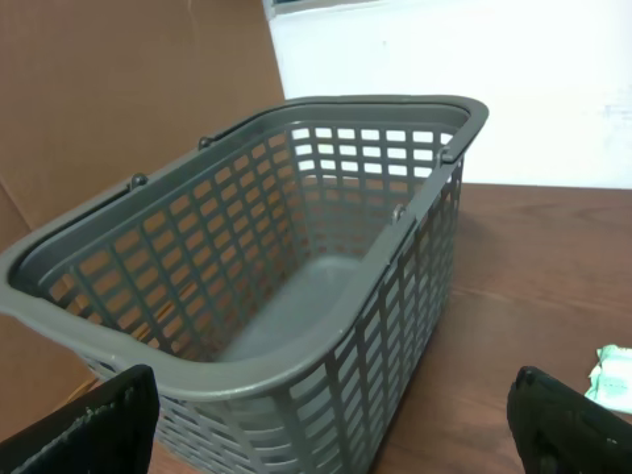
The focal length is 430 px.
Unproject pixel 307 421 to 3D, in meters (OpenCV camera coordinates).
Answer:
(-0.005, 0.111, 0.257)

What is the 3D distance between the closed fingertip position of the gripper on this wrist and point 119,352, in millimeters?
163

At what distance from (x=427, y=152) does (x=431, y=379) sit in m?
0.27

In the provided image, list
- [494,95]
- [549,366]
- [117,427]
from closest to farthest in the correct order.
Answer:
[117,427], [549,366], [494,95]

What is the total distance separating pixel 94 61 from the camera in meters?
0.54

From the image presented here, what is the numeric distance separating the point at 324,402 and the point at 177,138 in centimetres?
52.6

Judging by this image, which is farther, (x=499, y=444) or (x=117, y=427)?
(x=499, y=444)

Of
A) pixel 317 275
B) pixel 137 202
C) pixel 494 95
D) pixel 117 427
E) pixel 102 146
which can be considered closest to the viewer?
pixel 117 427

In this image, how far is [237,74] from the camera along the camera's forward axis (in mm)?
789

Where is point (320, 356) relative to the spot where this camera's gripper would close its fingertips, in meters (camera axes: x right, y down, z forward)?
(0.000, 0.023, 0.108)

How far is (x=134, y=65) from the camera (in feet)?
1.95

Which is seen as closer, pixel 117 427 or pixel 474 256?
pixel 117 427

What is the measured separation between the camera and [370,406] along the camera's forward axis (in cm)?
34.2

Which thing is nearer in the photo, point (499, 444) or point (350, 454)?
point (350, 454)

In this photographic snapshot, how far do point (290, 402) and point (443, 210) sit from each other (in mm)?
245

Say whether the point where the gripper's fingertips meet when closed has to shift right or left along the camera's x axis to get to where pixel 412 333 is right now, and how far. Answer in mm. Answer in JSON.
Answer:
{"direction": "right", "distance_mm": 92}

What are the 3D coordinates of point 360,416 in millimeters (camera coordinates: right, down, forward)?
(34, 138, 327)

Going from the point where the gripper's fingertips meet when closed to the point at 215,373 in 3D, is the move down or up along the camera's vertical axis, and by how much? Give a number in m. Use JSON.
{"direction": "down", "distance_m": 0.029}

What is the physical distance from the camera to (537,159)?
0.80m

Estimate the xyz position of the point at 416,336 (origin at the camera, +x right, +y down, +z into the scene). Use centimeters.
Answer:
(10.4, 10.2, 43.7)

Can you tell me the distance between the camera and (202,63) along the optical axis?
0.71m

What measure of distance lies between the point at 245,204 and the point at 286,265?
0.13 meters

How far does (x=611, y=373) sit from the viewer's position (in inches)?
16.98

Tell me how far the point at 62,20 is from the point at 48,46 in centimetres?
3.9

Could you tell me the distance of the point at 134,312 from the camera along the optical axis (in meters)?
0.43

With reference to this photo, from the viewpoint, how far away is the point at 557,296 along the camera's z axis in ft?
1.86

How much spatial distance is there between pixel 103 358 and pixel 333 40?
780 millimetres
